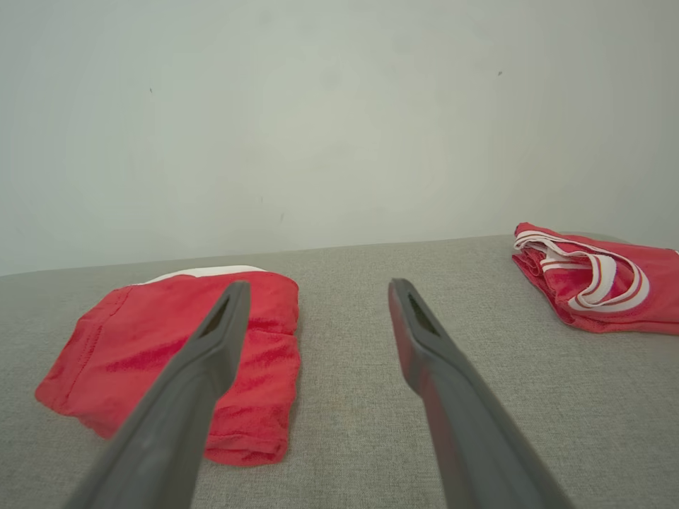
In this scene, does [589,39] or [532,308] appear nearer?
[532,308]

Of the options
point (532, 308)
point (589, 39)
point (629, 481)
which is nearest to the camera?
point (629, 481)

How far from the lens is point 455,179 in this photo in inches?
24.74

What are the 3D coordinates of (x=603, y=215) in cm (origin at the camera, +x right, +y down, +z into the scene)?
(47.7, -7.1, 63.4)

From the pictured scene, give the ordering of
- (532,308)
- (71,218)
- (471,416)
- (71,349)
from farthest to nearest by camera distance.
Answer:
1. (71,218)
2. (532,308)
3. (71,349)
4. (471,416)

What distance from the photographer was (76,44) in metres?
0.581

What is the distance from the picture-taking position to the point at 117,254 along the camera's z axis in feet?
2.371

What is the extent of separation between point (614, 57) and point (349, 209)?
0.474 meters

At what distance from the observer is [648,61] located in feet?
1.786

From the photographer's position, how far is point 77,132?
635 mm

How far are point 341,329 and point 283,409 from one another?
10.8 cm

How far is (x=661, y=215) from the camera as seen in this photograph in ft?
2.059

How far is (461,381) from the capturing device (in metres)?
0.074

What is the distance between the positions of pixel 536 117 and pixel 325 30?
14.43 inches

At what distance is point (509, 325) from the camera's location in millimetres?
295

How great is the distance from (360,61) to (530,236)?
388 mm

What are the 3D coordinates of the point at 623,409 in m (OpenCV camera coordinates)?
(0.183, 0.100, 0.214)

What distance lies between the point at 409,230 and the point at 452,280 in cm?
30.4

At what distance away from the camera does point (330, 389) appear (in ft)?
0.805

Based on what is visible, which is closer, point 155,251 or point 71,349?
point 71,349

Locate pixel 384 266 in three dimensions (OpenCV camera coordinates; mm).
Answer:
(52, 15, 413)

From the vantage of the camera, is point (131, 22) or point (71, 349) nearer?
point (71, 349)

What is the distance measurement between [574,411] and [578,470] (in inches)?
1.67
